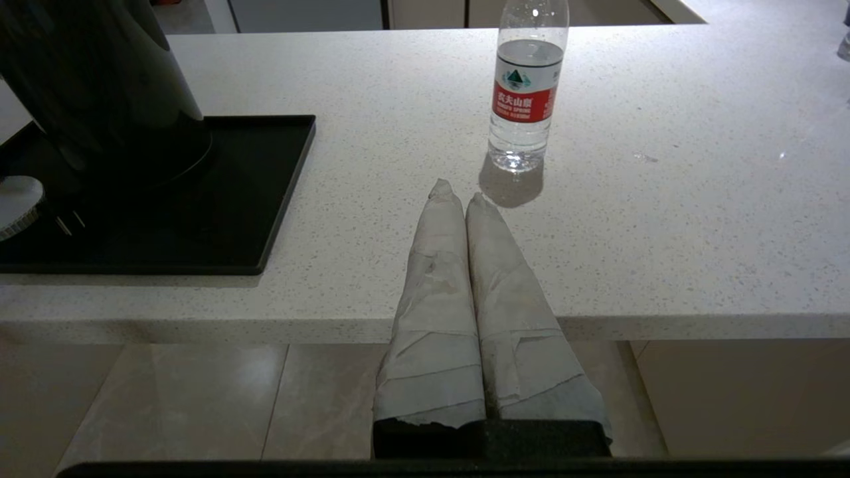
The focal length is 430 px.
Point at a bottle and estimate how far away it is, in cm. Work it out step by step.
Position in the image: (535, 81)
Endpoints: (494, 81), (556, 88)
Size in pixels = √((556 − 494)² + (88 − 81)²) = 62 px
Actual size ≈ 5.8 cm
Depth = focal length × actual size / size in pixels = 430 × 5.8 / 62 = 40.2 cm
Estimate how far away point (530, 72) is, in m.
0.381
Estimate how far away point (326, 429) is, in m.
1.077
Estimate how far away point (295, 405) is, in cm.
111.7
